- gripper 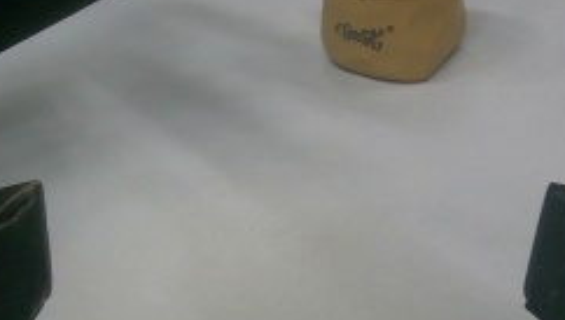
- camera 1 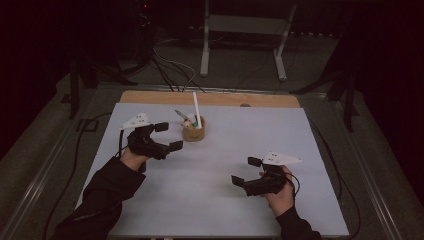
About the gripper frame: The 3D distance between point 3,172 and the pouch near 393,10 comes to 26.7 cm.
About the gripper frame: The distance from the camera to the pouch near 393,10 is 27.9 cm.
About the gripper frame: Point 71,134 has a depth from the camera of 34.5 cm.
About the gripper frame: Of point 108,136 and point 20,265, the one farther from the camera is point 108,136.
